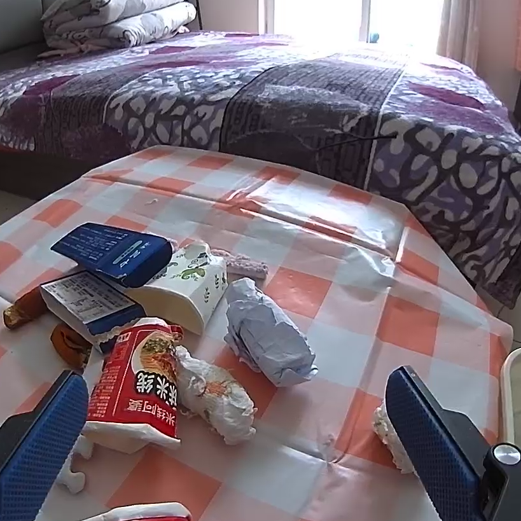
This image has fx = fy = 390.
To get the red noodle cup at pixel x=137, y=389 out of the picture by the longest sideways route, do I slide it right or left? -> right
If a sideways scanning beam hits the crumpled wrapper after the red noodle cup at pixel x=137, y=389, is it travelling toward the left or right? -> right
